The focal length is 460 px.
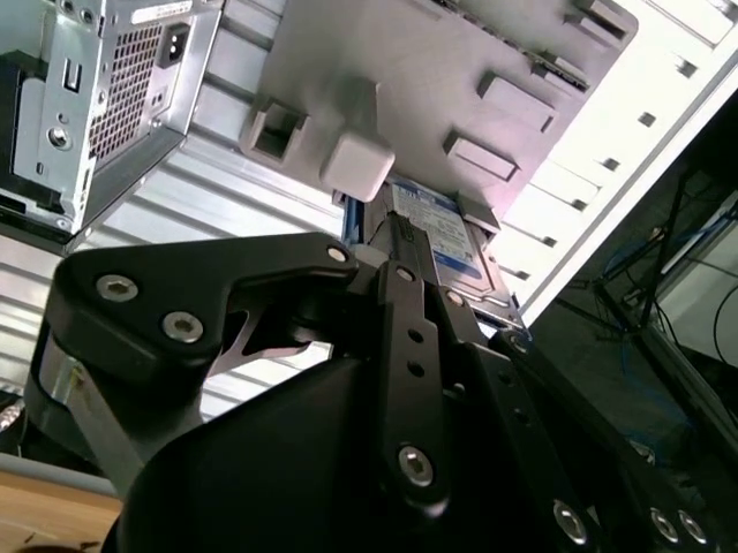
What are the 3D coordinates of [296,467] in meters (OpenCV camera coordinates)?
(-0.010, 0.028, 0.066)

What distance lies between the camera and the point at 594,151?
0.357 meters

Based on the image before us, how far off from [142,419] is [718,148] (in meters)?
1.400

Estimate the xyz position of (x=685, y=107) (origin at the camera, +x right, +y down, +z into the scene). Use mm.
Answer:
(238, -124, 338)

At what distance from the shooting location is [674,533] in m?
0.079

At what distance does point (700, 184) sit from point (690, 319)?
398 mm

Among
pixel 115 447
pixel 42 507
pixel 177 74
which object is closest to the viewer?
pixel 115 447

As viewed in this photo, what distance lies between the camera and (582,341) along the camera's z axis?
151.7 centimetres

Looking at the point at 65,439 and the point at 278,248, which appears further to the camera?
the point at 278,248

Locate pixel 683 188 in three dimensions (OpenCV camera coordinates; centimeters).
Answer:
(82.1, -22.0, 117.6)

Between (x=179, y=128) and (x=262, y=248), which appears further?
(x=179, y=128)

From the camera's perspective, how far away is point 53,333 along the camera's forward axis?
0.076 meters

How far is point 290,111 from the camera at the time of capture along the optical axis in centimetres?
32.3

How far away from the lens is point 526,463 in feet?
0.244

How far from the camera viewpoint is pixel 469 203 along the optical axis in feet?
1.178

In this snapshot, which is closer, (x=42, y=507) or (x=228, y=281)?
(x=228, y=281)

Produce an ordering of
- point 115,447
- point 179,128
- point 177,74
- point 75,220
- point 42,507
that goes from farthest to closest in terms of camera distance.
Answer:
1. point 42,507
2. point 179,128
3. point 177,74
4. point 75,220
5. point 115,447

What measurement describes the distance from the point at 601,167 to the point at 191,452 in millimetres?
385

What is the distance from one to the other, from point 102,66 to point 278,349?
13.4 centimetres

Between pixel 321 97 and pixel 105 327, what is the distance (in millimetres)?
292

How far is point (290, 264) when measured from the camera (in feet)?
0.348

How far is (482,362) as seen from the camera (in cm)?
9.9

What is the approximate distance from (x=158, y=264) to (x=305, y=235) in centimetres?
4.2
